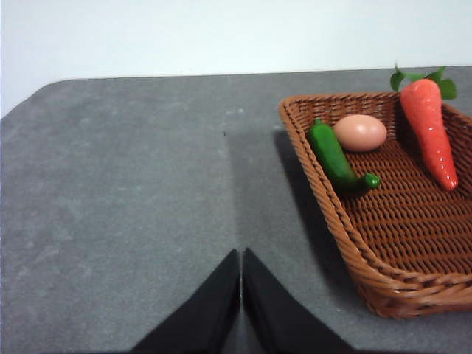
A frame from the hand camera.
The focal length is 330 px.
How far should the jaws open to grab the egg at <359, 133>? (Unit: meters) Approximately 0.059 meters.
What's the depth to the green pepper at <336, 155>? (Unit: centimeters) Approximately 34.2 centimeters.
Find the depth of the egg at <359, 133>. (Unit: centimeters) Approximately 37.9 centimeters.
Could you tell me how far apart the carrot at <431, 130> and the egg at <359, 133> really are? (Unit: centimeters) Approximately 7.2 centimeters.
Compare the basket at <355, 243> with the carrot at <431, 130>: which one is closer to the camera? The basket.
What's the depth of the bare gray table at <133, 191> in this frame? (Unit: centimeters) Approximately 36.1 centimeters.
